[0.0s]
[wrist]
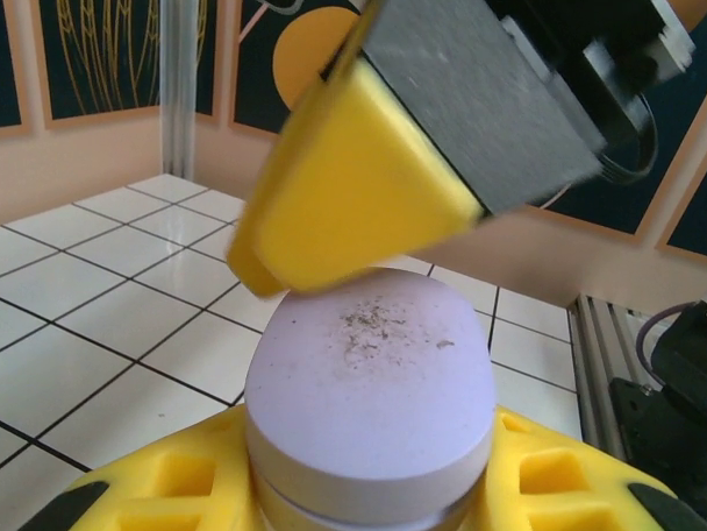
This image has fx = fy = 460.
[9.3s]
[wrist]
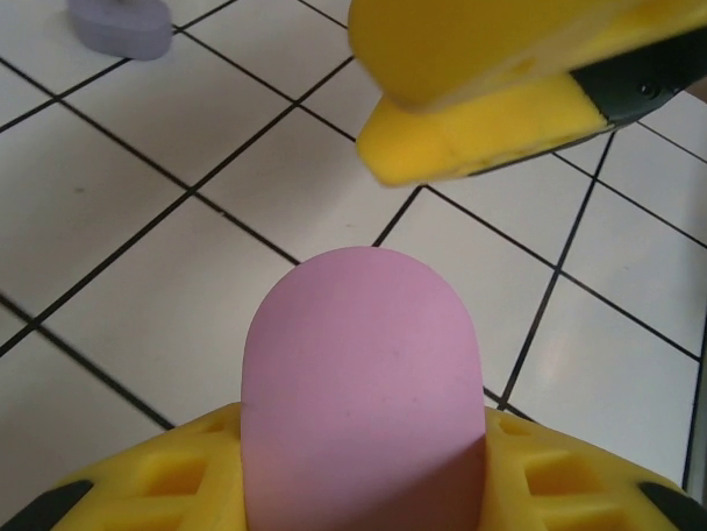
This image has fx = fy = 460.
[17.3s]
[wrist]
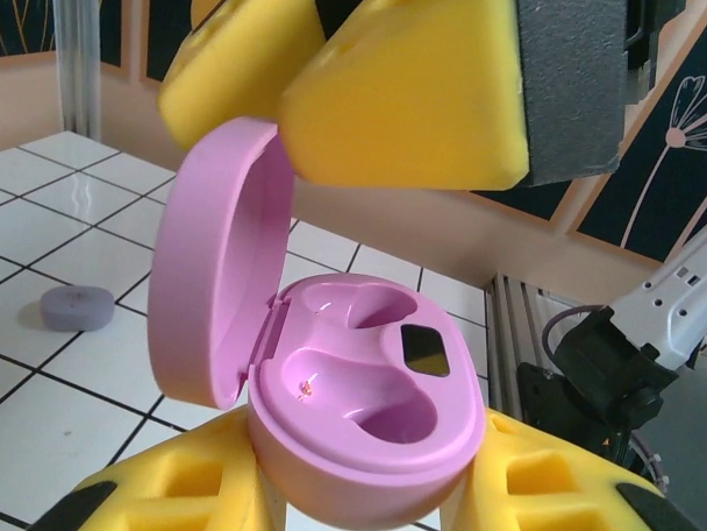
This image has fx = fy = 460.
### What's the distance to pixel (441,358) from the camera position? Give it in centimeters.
8.5 centimeters

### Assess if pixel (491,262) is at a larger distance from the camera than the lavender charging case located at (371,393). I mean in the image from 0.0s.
yes

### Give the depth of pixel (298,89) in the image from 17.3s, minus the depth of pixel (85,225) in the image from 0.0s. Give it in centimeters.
-52.9 centimeters

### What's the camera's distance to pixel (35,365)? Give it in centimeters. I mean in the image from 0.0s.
38.2 centimeters

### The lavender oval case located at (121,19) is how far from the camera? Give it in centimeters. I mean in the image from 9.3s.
27.3 centimeters

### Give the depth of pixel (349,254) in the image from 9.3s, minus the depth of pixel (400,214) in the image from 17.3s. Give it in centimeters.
-65.5 centimeters

